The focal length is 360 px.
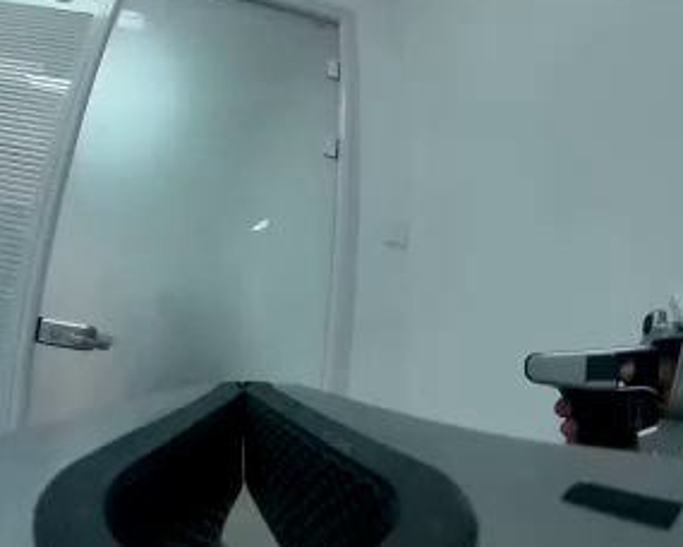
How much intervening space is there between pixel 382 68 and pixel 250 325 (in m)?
1.08

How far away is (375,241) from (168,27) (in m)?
1.02

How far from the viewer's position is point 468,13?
1.10 metres

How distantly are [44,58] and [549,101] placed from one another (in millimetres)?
1459

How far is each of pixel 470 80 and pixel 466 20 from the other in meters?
0.25

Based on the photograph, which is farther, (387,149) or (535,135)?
(387,149)

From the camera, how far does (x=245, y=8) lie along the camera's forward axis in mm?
1083

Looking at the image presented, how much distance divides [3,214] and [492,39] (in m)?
1.56

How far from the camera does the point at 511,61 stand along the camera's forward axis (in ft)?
3.18

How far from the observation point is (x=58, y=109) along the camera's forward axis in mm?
750

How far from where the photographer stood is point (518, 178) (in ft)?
3.14

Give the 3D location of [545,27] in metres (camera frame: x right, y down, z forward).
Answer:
(0.613, -0.641, 0.866)

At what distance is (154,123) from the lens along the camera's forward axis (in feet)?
3.02

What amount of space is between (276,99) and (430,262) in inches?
29.07

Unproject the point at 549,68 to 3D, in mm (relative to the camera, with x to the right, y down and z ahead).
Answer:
(589, -510, 867)

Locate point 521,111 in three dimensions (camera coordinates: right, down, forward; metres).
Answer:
(0.519, -0.423, 0.950)

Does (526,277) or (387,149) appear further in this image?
(387,149)

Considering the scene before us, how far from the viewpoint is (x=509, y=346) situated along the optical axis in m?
0.94

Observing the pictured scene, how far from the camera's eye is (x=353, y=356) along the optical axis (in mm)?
1156

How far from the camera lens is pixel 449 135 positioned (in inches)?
45.97
